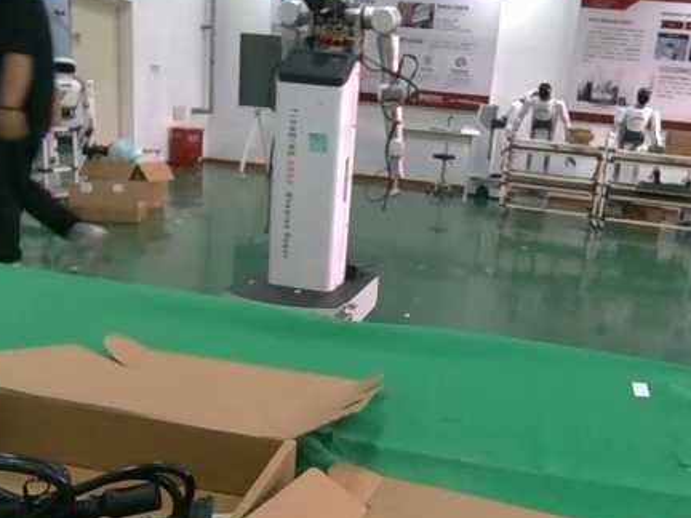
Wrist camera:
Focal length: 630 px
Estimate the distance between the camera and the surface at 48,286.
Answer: Roughly 0.91 meters from the viewpoint.
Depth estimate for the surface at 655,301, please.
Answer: The depth is 3.73 meters.
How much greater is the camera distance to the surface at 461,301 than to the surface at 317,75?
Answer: The surface at 461,301 is farther by 1.08 meters.
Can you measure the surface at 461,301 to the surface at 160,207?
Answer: About 3.03 meters.
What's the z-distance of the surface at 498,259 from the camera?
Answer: It's 4.48 meters away.
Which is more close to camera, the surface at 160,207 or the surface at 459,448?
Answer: That's the surface at 459,448.
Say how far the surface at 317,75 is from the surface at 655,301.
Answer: approx 2.57 meters
